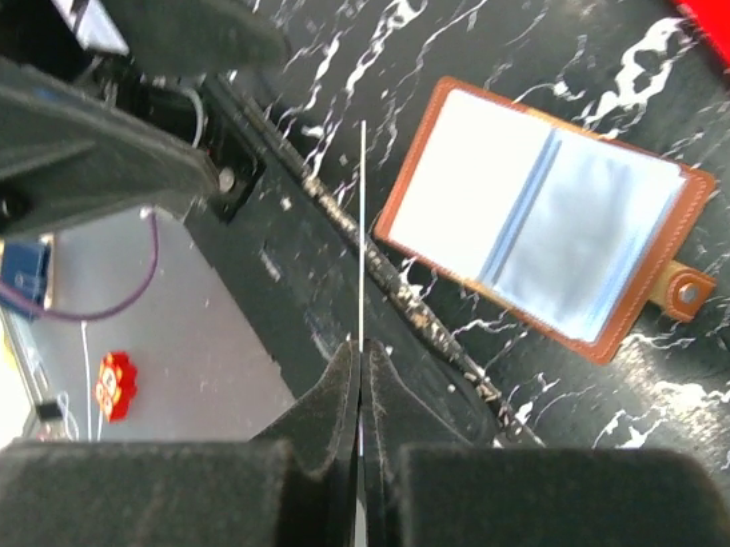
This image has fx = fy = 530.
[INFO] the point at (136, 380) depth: 56.9 cm
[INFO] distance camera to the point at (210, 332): 48.2 cm
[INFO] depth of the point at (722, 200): 23.8 cm
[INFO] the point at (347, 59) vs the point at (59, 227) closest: The point at (59, 227)
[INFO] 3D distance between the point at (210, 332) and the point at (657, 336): 36.7 cm
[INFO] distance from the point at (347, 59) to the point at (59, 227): 26.0 cm
